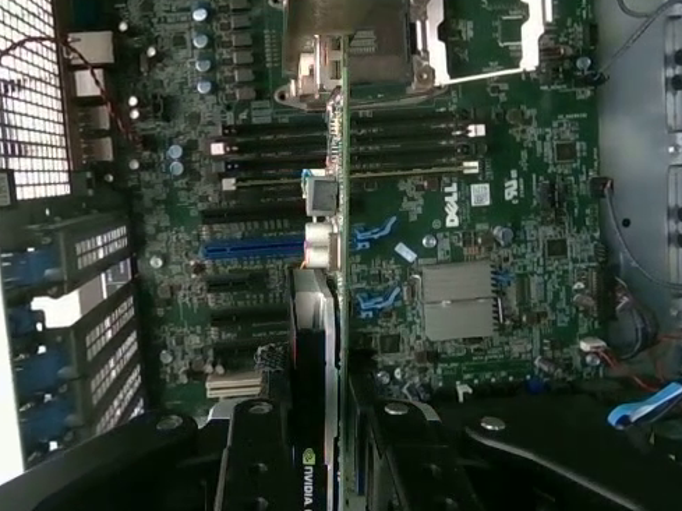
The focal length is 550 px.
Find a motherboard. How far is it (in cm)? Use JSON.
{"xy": [469, 275], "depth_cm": 33.0}
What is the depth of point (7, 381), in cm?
18.2
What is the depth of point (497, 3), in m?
0.33
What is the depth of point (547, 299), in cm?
33.8
